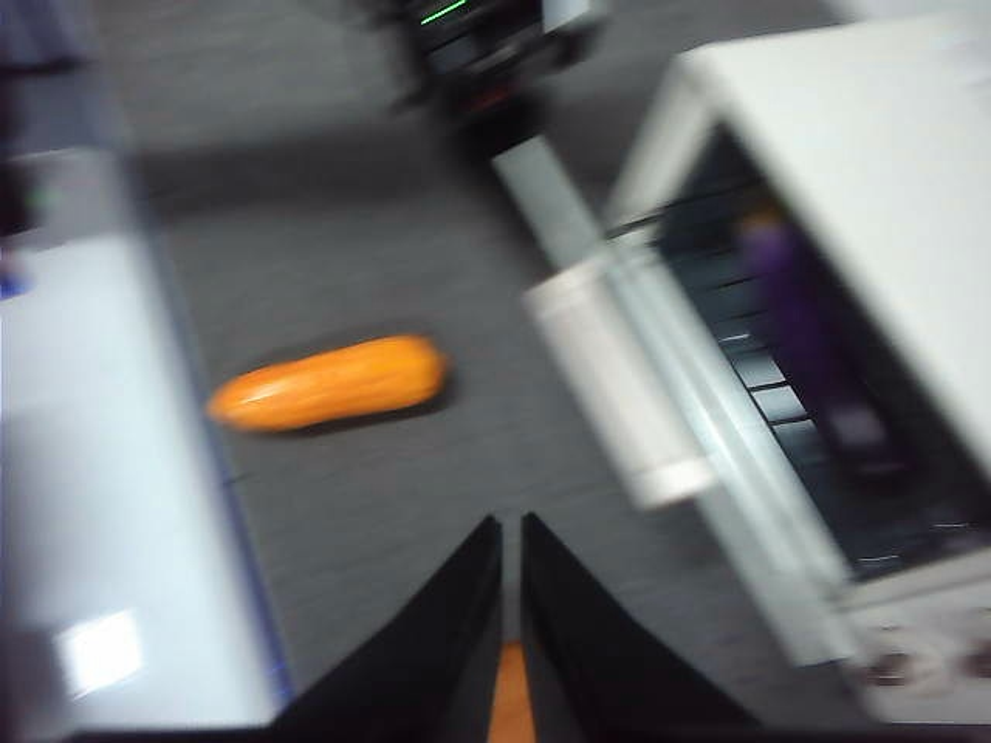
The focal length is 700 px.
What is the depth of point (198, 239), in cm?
49.4
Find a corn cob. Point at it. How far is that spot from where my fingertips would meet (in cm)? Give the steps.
Where the fingertips would meet: at (513, 537), depth ~ 12.3 cm
Corn cob: at (329, 386), depth ~ 42.6 cm
Ahead = object depth - fingertip depth = 42.6 - 12.3 = 30.3 cm
Right of the fingertips ~ -11.0 cm
Down from the fingertips ~ -1.9 cm
Distance = sqrt(ahead**2 + right**2 + down**2) = sqrt(30.3**2 + (-11.0)**2 + (-1.9)**2) = 32.3 cm
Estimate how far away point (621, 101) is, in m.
0.643
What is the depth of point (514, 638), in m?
0.416
